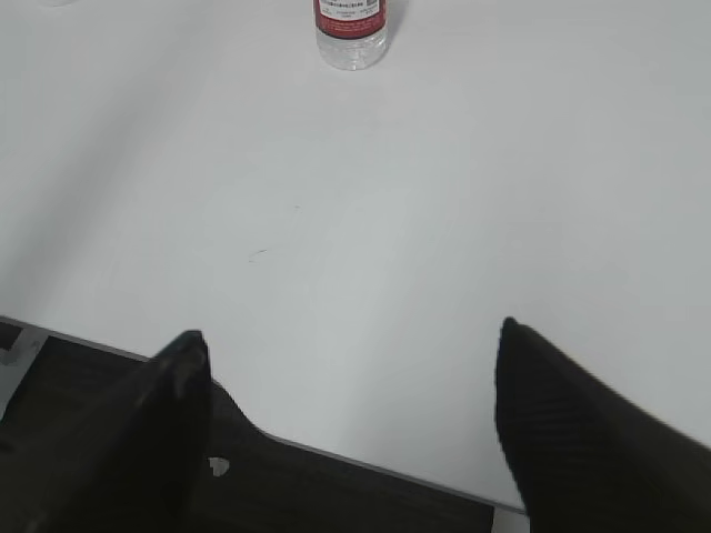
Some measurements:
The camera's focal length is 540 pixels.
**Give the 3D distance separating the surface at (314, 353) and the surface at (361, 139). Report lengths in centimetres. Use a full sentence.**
The vector from the surface at (314, 353) to the surface at (361, 139) has a length of 19.0 centimetres.

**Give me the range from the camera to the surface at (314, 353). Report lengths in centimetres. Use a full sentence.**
The estimated depth of the surface at (314, 353) from the camera is 35.7 centimetres.

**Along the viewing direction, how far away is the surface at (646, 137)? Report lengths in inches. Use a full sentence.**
From the lens, the surface at (646, 137) is about 17.6 inches away.

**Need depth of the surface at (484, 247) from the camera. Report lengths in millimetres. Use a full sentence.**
From where the picture was taken, the surface at (484, 247) is about 396 millimetres away.

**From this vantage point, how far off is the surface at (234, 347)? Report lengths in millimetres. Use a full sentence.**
The camera sees the surface at (234, 347) at a depth of 362 millimetres.

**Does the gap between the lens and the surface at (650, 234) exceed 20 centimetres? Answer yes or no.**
Yes

